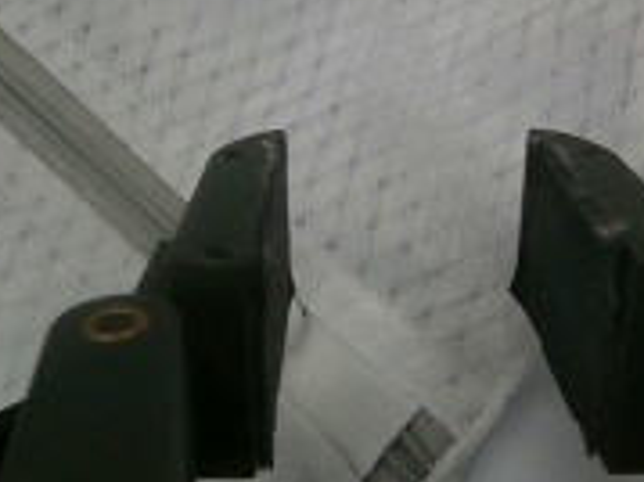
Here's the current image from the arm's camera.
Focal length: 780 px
Prompt: Quick one: depth of the point at 30,339 in mm? Reply in plain English.
Response: Measured from the camera, the point at 30,339 is 131mm away.

Prompt: Quick one: depth of the point at 19,300 in mm? Reply in plain English.
Response: Measured from the camera, the point at 19,300 is 134mm away.

Prompt: Quick one: depth of the point at 545,307 in mm? Reply in plain English.
Response: Measured from the camera, the point at 545,307 is 94mm away.

Prompt: Quick one: depth of the point at 458,332 in mm? Reply in plain English.
Response: Measured from the camera, the point at 458,332 is 122mm away.

Prompt: Quick one: depth of the point at 494,260 in mm? Reply in plain English.
Response: Measured from the camera, the point at 494,260 is 118mm away.

Prompt: Quick one: depth of the point at 232,41 in mm? Reply in plain English.
Response: Measured from the camera, the point at 232,41 is 153mm away.

